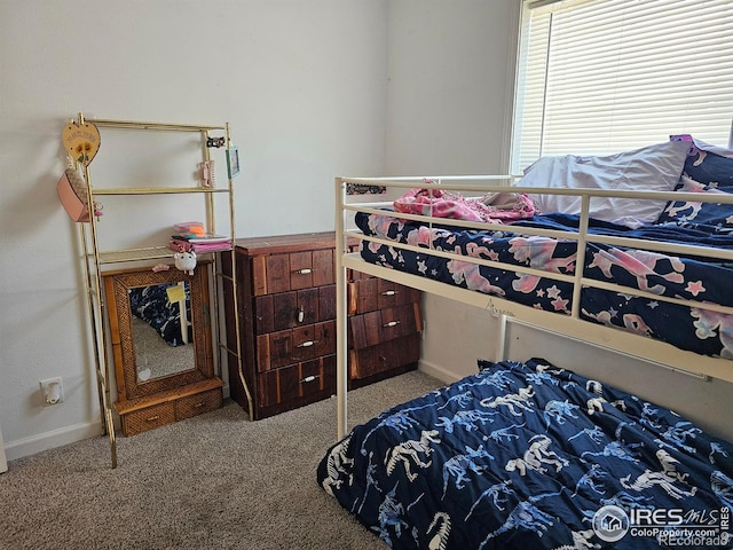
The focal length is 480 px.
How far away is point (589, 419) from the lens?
1924mm

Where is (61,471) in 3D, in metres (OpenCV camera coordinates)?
(-1.35, 0.87, 2.12)

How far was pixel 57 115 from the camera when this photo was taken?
7.00 ft

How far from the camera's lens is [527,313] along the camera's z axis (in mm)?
1347

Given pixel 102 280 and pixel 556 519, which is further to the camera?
pixel 102 280

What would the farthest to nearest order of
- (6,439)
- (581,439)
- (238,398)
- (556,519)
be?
(238,398), (6,439), (581,439), (556,519)

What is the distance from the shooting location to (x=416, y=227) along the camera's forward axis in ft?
5.73

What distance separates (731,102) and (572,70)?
696 mm

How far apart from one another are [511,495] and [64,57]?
2487mm

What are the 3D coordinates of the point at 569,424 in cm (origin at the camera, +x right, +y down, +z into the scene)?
(79, 58, 187)

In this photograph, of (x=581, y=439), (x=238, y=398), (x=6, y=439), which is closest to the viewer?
(x=581, y=439)

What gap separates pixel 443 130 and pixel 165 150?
1.57 meters

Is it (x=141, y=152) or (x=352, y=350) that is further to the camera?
(x=352, y=350)

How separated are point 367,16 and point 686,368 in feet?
9.11

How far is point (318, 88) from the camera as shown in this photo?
291cm

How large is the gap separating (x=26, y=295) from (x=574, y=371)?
2600mm

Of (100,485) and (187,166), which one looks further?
(187,166)

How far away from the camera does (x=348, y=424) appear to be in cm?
252

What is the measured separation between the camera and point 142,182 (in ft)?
7.84

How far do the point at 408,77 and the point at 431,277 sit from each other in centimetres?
190

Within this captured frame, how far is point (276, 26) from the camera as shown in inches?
105

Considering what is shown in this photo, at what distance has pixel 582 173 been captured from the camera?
6.70 feet

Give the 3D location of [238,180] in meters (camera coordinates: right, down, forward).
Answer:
(-0.71, -0.53, 2.68)
